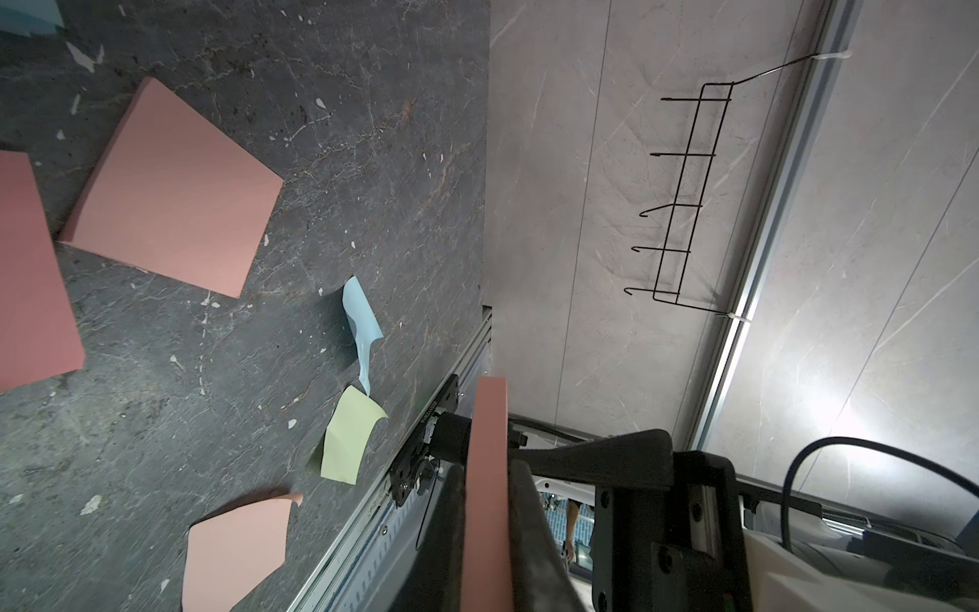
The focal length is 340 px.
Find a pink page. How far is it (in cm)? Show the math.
Pixel: (175, 205)
Edges: (147, 270), (219, 129)
Apparent size = √((219 - 147)² + (270 - 129)²) = 158 px
Physical size ≈ 7.5 cm
Distance from the camera = focal length · physical size / apparent size = 340 · 7.5 / 158 = 16.1 cm
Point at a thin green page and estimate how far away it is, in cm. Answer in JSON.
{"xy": [358, 411], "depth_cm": 34.2}
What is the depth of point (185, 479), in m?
0.193
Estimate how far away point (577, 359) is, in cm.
76.4
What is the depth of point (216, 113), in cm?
18.3
